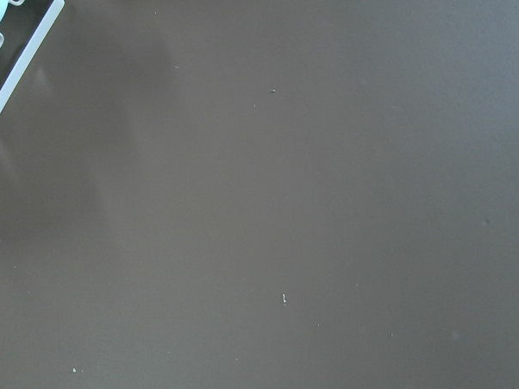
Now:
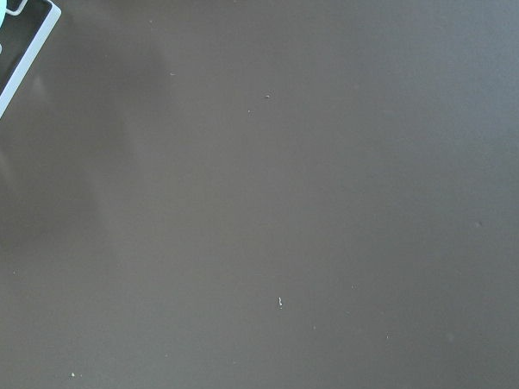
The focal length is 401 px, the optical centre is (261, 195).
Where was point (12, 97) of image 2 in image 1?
[14, 90]
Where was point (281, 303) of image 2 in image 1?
[285, 300]
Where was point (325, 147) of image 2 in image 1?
[331, 143]
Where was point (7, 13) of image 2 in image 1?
[9, 3]
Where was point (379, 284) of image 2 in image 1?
[384, 282]
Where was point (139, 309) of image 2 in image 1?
[141, 305]
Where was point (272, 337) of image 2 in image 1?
[276, 335]
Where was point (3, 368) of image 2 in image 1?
[4, 364]
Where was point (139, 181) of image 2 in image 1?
[142, 176]
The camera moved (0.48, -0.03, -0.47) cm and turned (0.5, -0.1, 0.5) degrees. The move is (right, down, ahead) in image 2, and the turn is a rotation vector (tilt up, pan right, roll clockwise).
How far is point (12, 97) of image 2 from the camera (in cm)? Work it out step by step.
Same point in image 1: (14, 90)
Lens distortion: small
Corrected for the turn = (14, 90) rotated by (-0.5, 0.1, -0.5) degrees = (15, 96)
Shift in x = 15 - 12 = 3 px, too small to triangulate
Depth by eye ≈ 37.0 cm
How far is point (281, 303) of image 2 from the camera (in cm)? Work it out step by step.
Same point in image 1: (285, 300)
Lens distortion: small
Corrected for the turn = (285, 300) rotated by (-0.5, 0.1, -0.5) degrees = (287, 304)
Shift in x = 287 - 281 = 6 px, too small to triangulate
Depth by eye ≈ 37.6 cm
